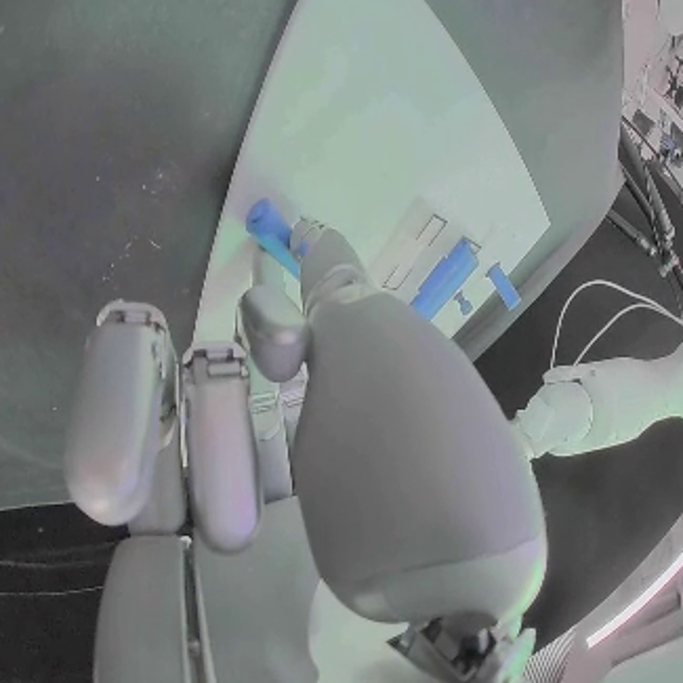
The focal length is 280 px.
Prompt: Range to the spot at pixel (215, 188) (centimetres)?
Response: about 10.7 centimetres

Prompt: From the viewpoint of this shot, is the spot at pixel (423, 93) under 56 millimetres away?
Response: no

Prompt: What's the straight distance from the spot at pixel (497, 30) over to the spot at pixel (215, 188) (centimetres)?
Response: about 15.6 centimetres

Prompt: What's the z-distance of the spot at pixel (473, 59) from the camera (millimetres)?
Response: about 107 millimetres

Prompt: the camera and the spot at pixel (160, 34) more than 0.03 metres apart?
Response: yes

